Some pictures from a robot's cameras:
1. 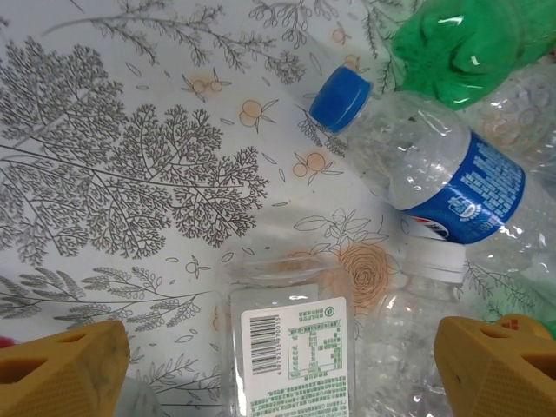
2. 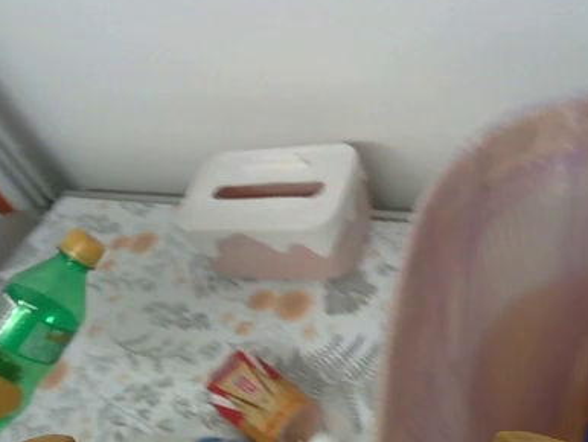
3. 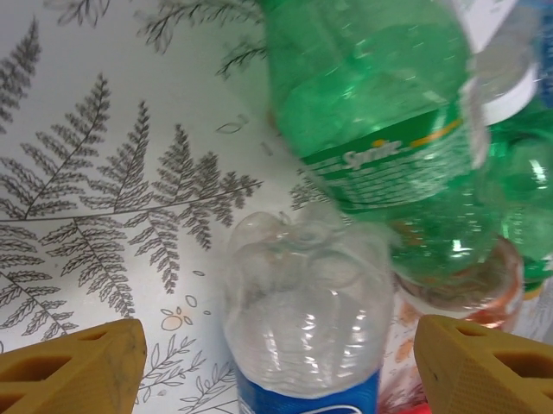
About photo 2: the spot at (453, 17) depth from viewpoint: 517 mm
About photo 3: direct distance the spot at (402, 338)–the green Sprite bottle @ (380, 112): 209 mm
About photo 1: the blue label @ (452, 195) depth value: 170 mm
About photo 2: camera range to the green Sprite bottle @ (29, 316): 418 mm
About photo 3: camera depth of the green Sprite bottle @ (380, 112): 87 mm
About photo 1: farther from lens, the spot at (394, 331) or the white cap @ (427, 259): The spot at (394, 331)
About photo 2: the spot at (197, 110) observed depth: 735 mm
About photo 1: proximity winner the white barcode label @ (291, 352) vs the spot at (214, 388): The white barcode label @ (291, 352)
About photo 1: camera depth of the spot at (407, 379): 231 mm
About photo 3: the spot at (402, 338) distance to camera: 245 mm
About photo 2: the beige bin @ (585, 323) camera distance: 324 mm
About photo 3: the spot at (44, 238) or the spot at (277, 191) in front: The spot at (44, 238)
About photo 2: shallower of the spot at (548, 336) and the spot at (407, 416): The spot at (407, 416)
